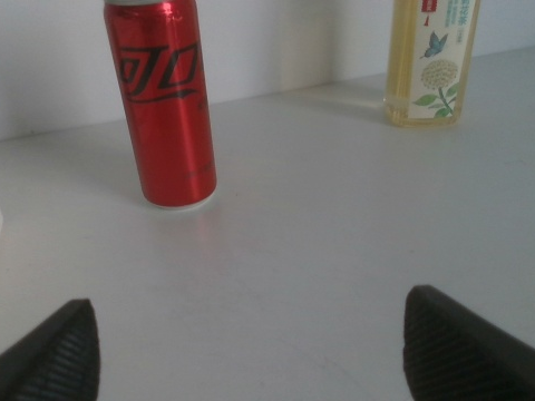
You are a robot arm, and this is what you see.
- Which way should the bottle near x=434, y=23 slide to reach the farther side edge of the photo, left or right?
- Left
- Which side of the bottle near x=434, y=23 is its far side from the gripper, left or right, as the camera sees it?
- Right
